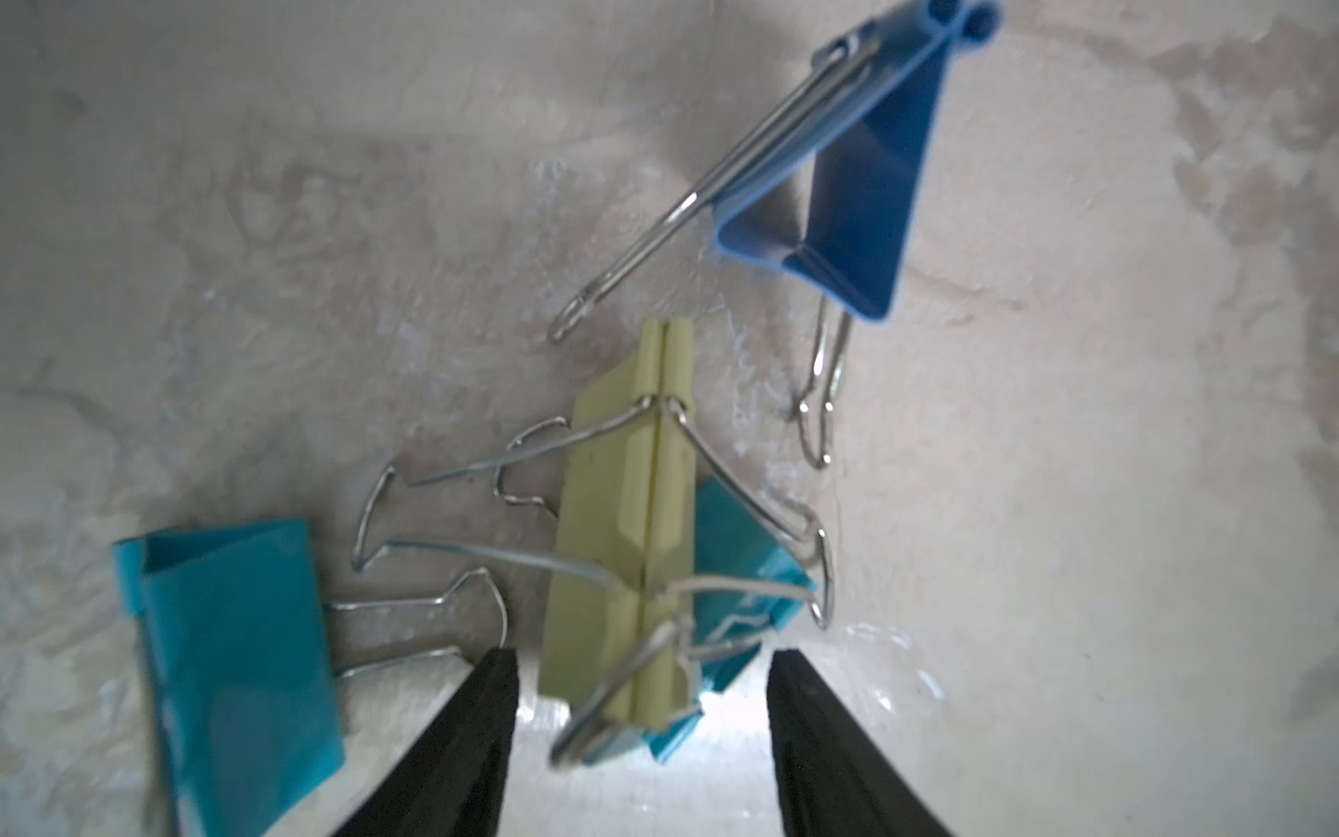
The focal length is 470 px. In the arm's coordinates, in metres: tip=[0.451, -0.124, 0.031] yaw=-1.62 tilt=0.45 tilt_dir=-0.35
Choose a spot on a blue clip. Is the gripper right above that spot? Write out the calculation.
Blue clip: pixel (220, 597)
Where the gripper would land: (643, 645)
Gap right in the picture ≈ -0.075 m
Gap up in the picture ≈ 0.020 m
Picture right, in the arm's axes = (cos(yaw), sin(yaw)) = (cos(-1.62), sin(-1.62)) = (-0.049, -0.999)
Picture up, in the arm's axes = (-sin(yaw), cos(yaw)) = (0.999, -0.049)
Move = gap right × picture right + gap up × picture up = -0.075 × (-0.049, -0.999) + 0.020 × (0.999, -0.049) = (0.024, 0.074) m
Target = tip + move = (0.451, -0.124) + (0.024, 0.074) = (0.475, -0.050) m
Distance to move = √(0.024² + 0.074²) = 0.078 m
Lined up (within 0.02 m)? 0.078 ≥ 0.02, so no
